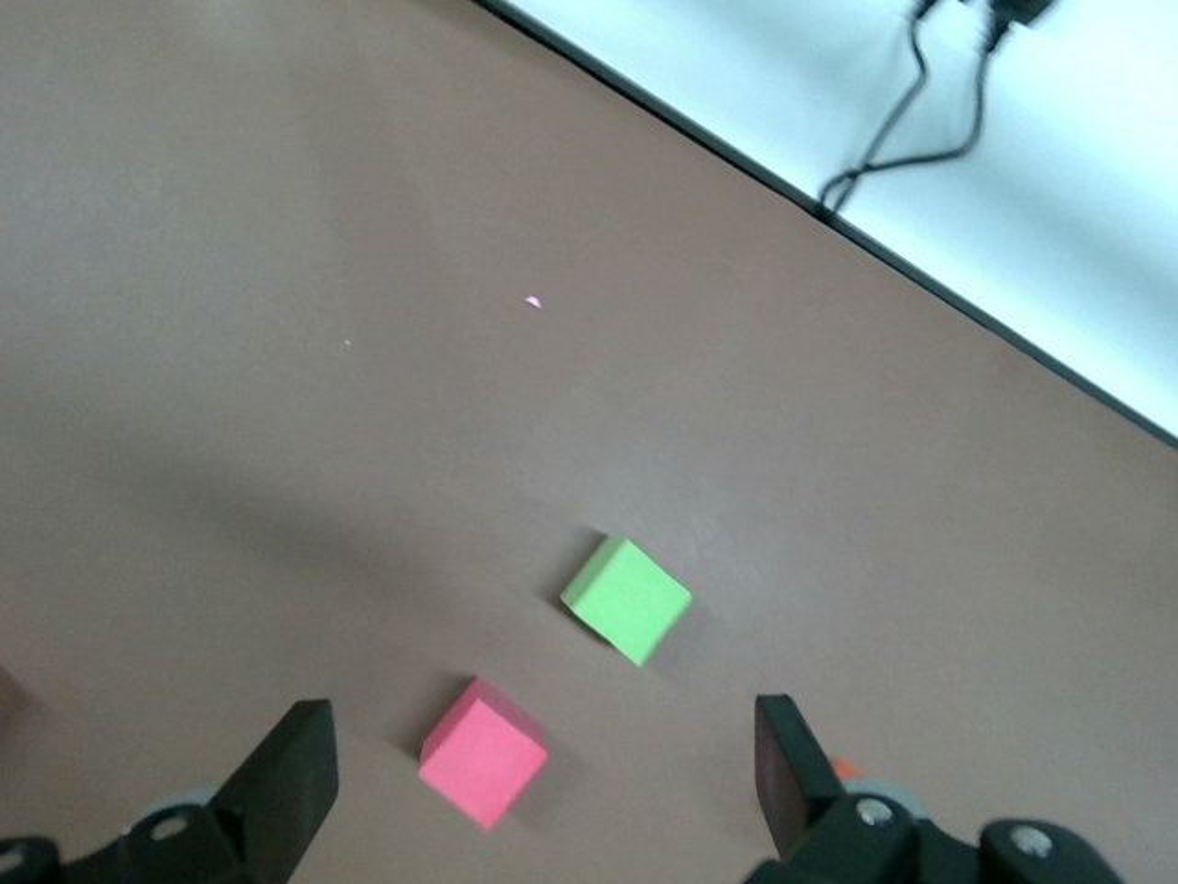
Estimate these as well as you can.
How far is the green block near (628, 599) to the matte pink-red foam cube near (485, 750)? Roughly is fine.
roughly 131 mm
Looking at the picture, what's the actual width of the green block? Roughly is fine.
About 71 mm, judging by the image.
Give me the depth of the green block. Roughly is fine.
Approximately 470 mm.
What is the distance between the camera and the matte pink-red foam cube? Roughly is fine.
449 mm from the camera.
